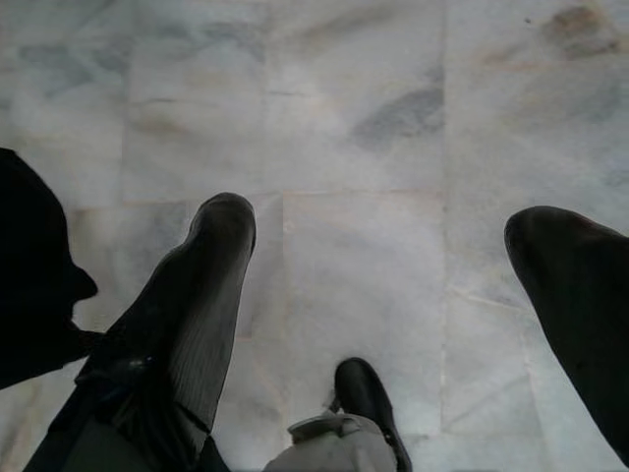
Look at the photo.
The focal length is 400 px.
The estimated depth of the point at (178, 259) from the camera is 7 centimetres.
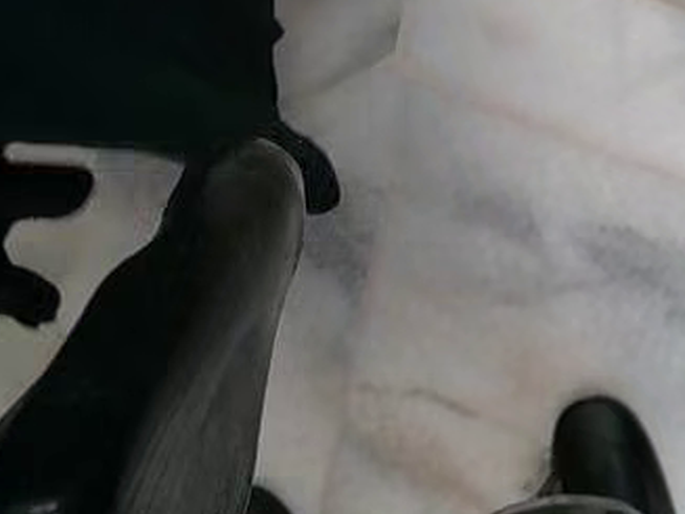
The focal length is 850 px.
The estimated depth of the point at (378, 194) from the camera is 63 centimetres.
